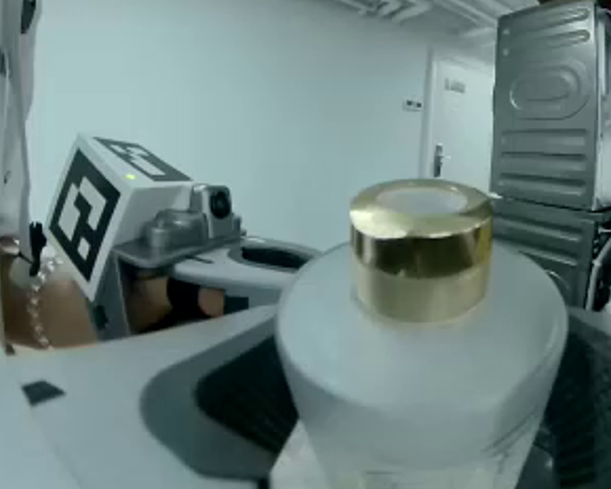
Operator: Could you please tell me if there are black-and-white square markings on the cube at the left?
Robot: Yes, the cube has black-and-white square markings on it.
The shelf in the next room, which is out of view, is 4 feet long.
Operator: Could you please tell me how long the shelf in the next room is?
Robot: The shelf in the next room is 4 feet long.
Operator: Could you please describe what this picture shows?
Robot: A frosted bottle-like container with a shiny gold neck is in the foreground, with a gripper-like device carrying a patterned cube behind it, and a pale wall, a door and grey metal panels in the background.
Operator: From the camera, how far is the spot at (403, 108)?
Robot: 8.2 feet
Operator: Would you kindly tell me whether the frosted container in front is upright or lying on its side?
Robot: Upright.
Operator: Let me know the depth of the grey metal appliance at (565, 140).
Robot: 2.7 feet
